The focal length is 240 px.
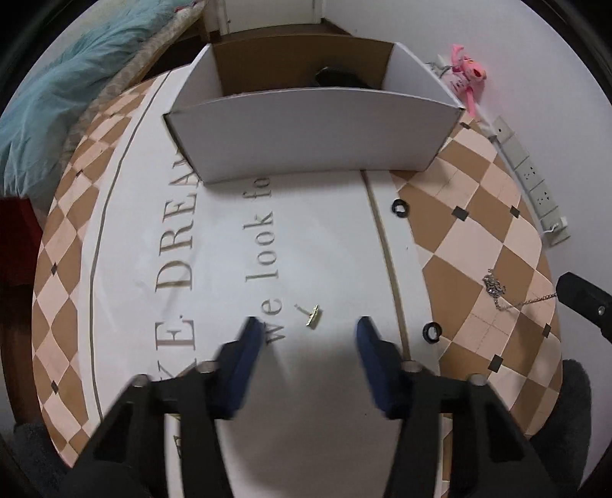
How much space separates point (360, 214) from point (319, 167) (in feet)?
0.145

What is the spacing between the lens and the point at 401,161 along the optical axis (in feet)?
0.506

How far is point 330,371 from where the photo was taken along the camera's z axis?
0.390ft

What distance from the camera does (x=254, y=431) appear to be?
0.105 meters

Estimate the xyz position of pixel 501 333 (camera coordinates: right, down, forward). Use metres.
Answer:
(0.145, 0.054, 0.124)

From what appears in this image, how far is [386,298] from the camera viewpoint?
0.133 meters

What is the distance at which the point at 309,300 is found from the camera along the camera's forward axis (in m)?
0.132

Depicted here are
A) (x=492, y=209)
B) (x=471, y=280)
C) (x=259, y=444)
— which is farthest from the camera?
(x=492, y=209)

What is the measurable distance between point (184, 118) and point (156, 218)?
0.081m

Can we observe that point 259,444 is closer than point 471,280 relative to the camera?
Yes

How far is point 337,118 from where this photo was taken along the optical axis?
0.114 m

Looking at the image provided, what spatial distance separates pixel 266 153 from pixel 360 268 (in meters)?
0.093

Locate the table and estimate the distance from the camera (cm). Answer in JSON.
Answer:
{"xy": [478, 215], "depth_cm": 15.5}

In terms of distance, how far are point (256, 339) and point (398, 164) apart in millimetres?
153

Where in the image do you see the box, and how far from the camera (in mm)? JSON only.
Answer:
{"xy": [306, 134], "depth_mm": 125}

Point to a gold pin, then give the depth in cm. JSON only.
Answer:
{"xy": [313, 315], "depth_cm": 12.9}

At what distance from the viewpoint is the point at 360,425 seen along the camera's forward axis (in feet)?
0.354

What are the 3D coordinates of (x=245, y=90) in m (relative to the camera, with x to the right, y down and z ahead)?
(-0.061, -0.168, 0.183)

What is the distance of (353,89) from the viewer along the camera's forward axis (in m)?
0.095

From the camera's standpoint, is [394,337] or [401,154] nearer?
[394,337]
